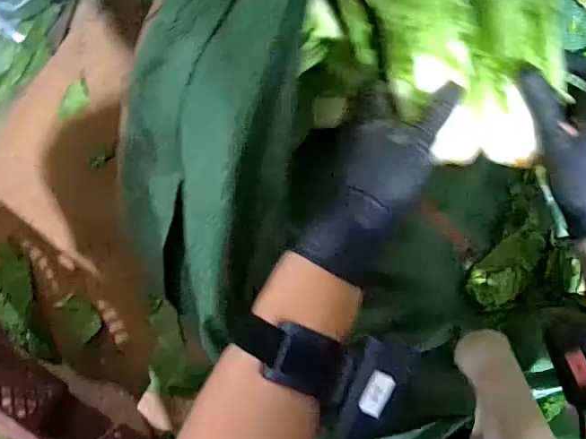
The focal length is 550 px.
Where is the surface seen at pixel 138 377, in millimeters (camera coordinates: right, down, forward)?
(-187, 184, 619)

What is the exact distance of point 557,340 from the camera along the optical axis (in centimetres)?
33.9

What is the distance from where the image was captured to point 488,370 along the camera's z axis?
338 mm

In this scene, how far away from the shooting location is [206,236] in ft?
1.181

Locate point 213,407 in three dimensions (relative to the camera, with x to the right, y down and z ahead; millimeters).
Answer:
(-46, 103, 290)

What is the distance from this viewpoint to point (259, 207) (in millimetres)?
376

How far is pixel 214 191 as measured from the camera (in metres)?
0.350

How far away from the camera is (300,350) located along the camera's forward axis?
29.7 cm

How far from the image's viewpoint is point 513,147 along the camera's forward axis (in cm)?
36.0

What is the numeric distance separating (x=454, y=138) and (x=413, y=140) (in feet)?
0.231

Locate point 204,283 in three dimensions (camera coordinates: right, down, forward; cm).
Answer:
(-6.1, 4.3, 37.0)

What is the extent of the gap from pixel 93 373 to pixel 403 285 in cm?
38.5

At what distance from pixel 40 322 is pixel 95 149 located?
0.223m

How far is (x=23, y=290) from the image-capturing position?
0.609 meters

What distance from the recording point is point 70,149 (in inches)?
22.71
